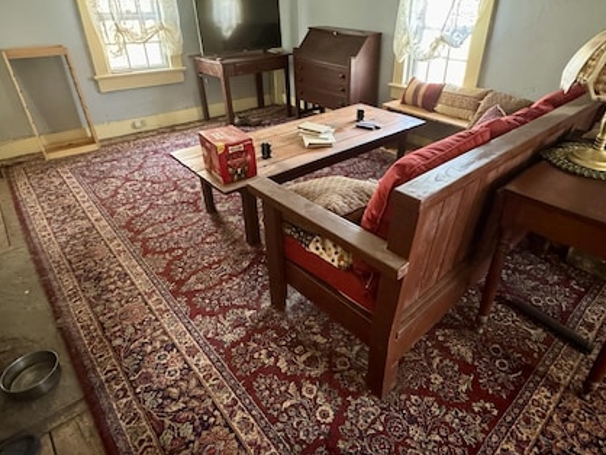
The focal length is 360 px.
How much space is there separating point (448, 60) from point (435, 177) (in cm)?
267

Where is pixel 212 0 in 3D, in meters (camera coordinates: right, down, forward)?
(-0.90, -2.28, 3.55)

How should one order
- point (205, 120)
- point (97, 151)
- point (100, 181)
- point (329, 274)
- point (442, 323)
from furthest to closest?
point (205, 120)
point (97, 151)
point (100, 181)
point (442, 323)
point (329, 274)

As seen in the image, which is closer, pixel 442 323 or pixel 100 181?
pixel 442 323

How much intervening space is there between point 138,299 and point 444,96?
8.91 ft

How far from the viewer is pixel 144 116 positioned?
389cm

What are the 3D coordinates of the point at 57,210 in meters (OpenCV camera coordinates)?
(-1.66, -0.13, 2.60)

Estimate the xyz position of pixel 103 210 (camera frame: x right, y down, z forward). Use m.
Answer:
(-1.34, -0.13, 2.57)

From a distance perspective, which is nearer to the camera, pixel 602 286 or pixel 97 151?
pixel 602 286

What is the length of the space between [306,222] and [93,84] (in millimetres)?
3290

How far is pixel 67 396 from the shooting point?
58.2 inches

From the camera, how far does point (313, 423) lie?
1.34m

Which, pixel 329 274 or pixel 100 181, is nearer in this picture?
pixel 329 274

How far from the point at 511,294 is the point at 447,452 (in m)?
0.90

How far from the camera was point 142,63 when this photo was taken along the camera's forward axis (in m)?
3.70

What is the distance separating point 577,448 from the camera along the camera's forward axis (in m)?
1.22

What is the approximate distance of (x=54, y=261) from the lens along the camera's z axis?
2.14 meters

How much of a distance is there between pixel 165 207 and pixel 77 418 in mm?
1430

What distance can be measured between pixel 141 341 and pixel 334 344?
835 mm

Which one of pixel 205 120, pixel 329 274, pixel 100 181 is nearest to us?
pixel 329 274

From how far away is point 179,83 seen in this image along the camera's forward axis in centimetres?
396

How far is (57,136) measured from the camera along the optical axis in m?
3.52

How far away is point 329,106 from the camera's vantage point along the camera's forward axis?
12.0 ft
